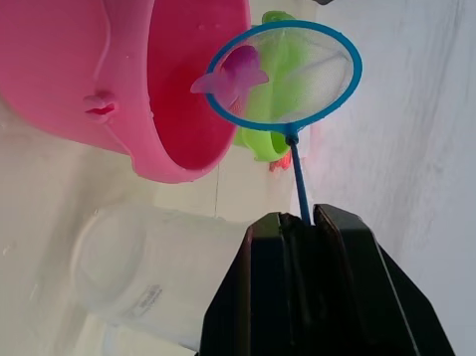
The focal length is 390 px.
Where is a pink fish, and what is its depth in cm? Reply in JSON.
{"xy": [232, 73], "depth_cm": 16.8}
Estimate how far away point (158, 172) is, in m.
0.17
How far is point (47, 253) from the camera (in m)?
0.23
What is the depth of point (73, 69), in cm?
13.9
